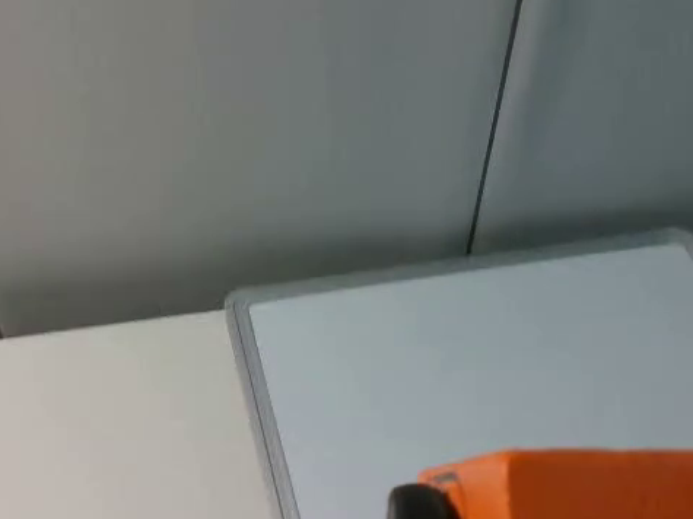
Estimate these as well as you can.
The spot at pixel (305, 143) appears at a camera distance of 25.9 in.
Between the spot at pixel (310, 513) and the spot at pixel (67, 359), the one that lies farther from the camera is the spot at pixel (67, 359).
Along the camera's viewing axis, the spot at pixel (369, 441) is 23.7 in out.
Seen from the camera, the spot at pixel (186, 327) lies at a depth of 26.9 in.
